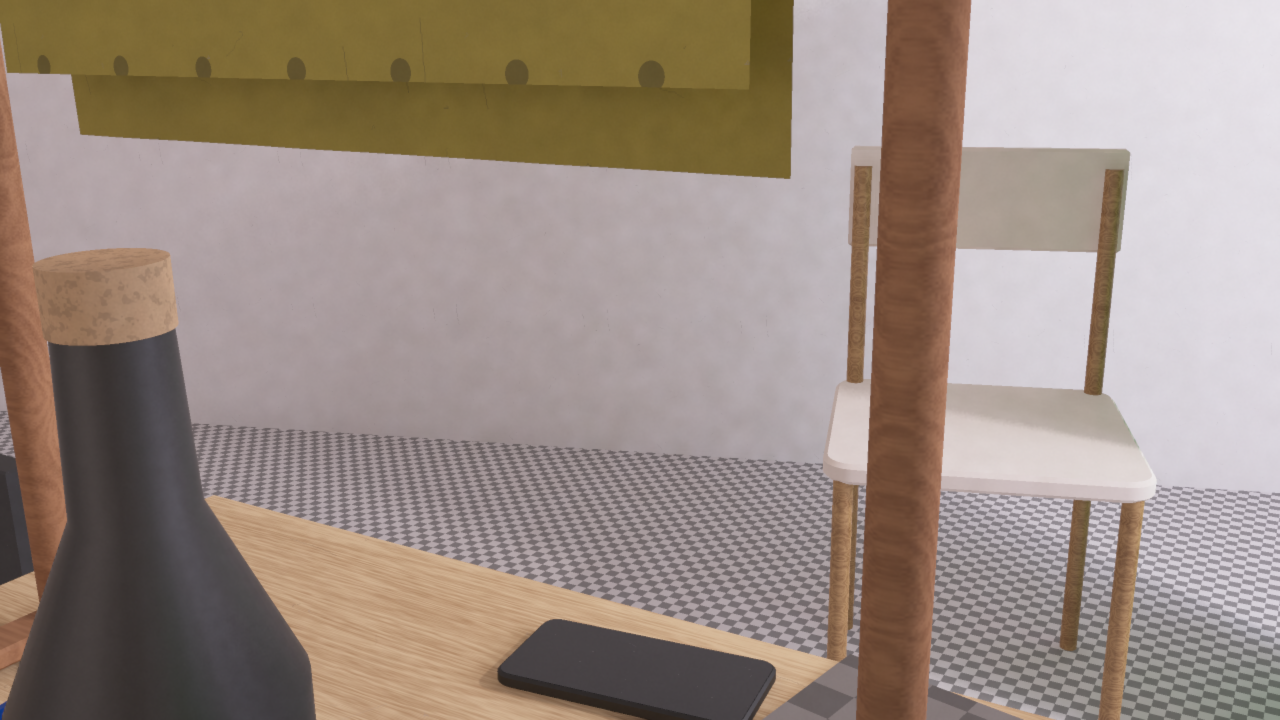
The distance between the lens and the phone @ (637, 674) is 65.4 cm.
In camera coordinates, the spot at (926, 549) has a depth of 41.0 cm.
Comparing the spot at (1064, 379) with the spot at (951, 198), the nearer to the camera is the spot at (951, 198).
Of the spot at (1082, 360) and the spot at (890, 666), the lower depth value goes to the spot at (890, 666).
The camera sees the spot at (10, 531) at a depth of 188.0 cm.
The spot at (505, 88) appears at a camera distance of 48.1 cm.
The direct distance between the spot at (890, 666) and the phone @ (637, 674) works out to 25.8 cm.
